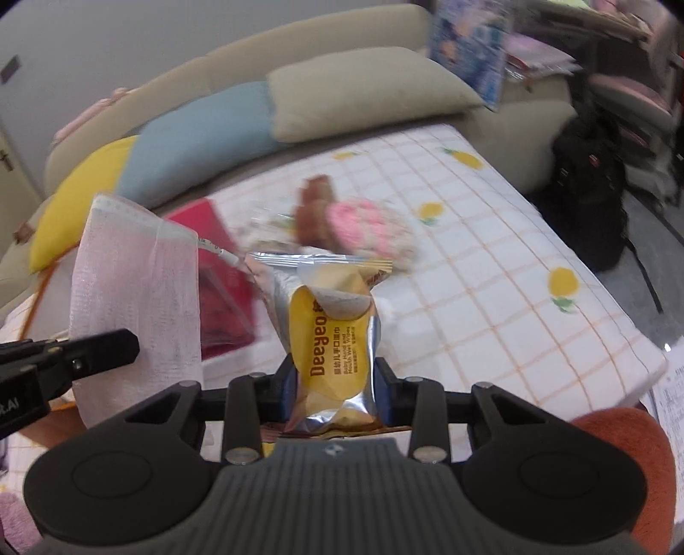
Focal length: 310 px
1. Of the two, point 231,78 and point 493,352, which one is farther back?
point 231,78
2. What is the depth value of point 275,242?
approximately 340 mm
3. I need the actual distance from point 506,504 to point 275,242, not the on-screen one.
approximately 328 mm
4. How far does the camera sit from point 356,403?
approximately 131 mm
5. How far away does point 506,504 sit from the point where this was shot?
approximately 38 mm
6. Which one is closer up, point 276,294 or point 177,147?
point 276,294
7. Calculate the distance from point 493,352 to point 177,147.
approximately 698 mm
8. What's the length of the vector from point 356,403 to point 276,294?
approximately 65 mm
